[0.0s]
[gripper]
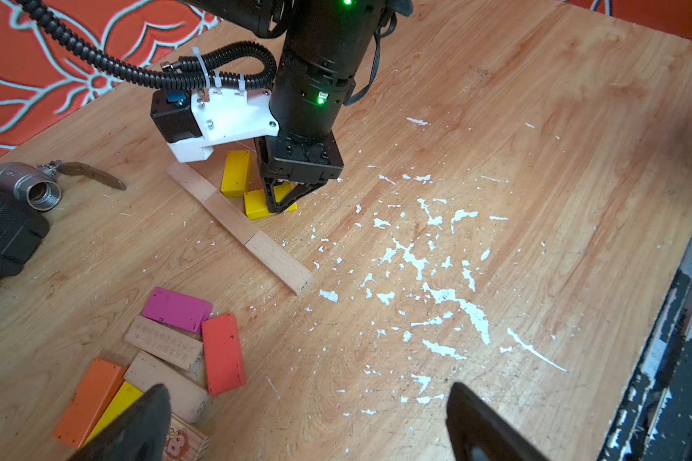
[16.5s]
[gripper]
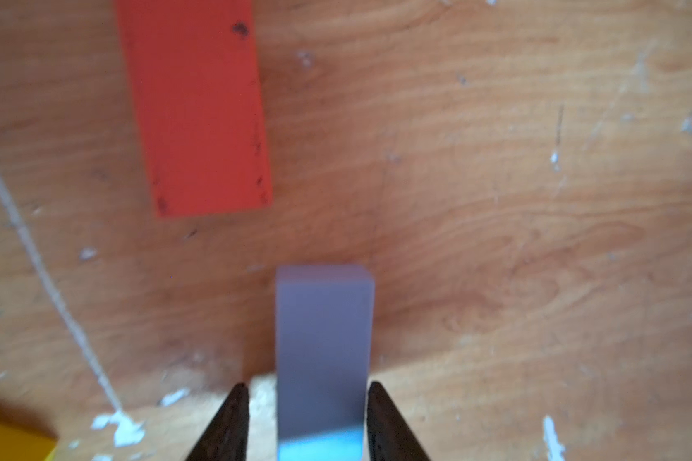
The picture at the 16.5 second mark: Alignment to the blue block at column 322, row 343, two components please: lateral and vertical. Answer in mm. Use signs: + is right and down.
4, -28
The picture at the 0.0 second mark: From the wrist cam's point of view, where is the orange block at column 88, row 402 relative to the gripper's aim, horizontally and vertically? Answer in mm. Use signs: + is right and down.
-190, 138
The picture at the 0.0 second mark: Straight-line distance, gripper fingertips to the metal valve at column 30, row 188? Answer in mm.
406
